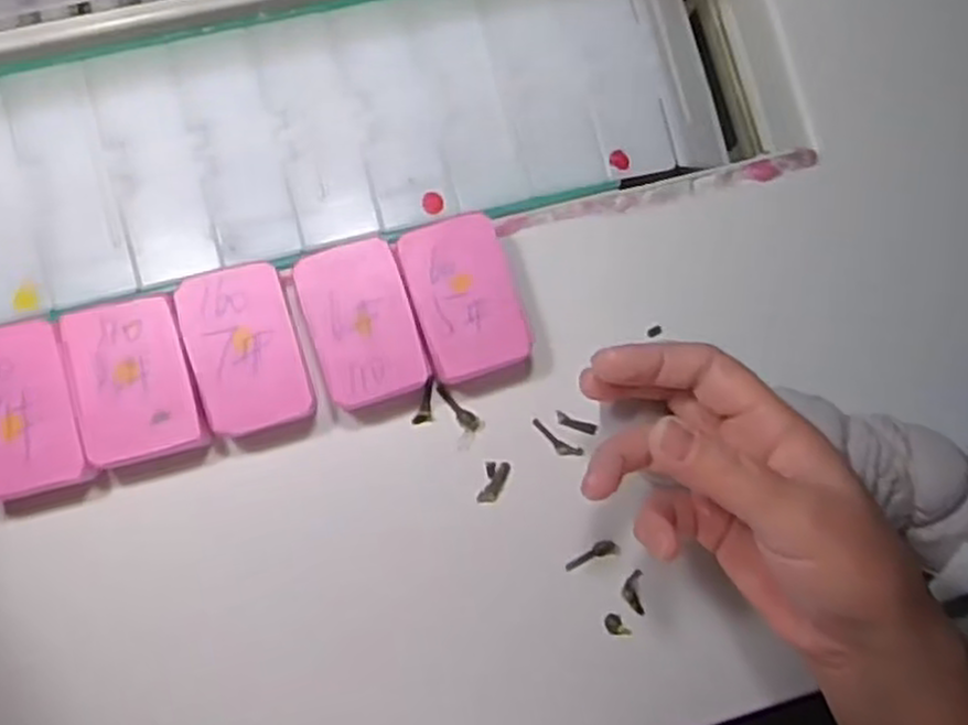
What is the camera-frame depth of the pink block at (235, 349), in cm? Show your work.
Edges: (218, 271), (266, 429)
Real size across the line of sight ≈ 7.4 cm
Size in the image = √((266 − 218)² + (429 − 271)²) = 165 px
Focal length ≈ 870 px
Depth = focal length × real size ÷ size in the image = 870 × 7.4 ÷ 165 = 39.0 cm
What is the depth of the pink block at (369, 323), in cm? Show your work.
Edges: (334, 247), (383, 401)
Real size across the line of sight ≈ 7.4 cm
Size in the image = √((383 − 334)² + (401 − 247)²) = 162 px
Depth = focal length × real size ÷ size in the image = 870 × 7.4 ÷ 162 = 39.7 cm
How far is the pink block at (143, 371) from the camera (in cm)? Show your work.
Edges: (110, 304), (150, 459)
Real size across the line of sight ≈ 7.1 cm
Size in the image = √((150 − 110)² + (459 − 304)²) = 160 px
Depth = focal length × real size ÷ size in the image = 870 × 7.1 ÷ 160 = 38.6 cm
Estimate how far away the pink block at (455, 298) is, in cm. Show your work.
Edges: (439, 221), (490, 374)
Real size across the line of sight ≈ 7.5 cm
Size in the image = √((490 − 439)² + (374 − 221)²) = 161 px
Depth = focal length × real size ÷ size in the image = 870 × 7.5 ÷ 161 = 40.5 cm
